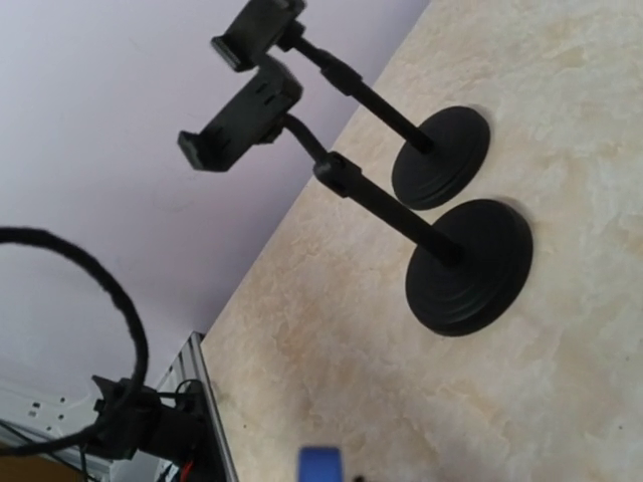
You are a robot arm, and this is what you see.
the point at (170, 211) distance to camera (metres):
0.72
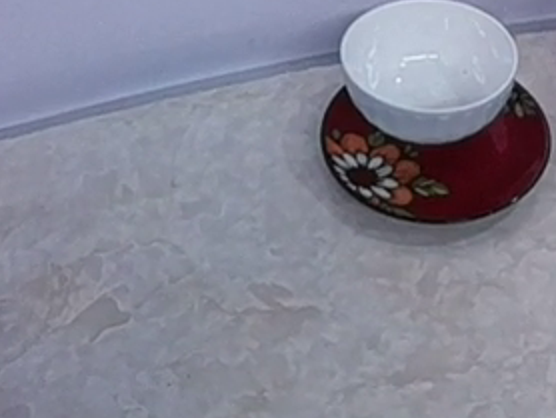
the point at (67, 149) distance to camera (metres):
0.55
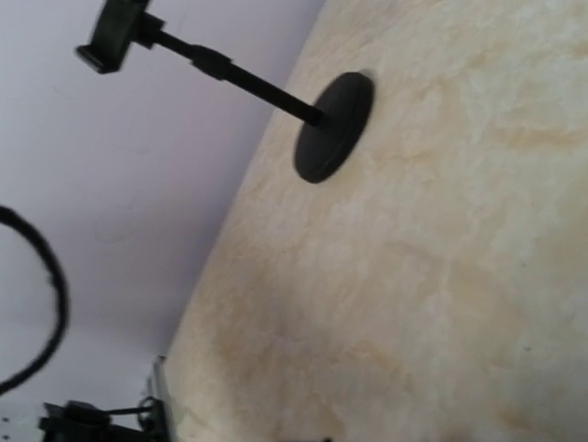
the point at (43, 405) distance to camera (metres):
0.46
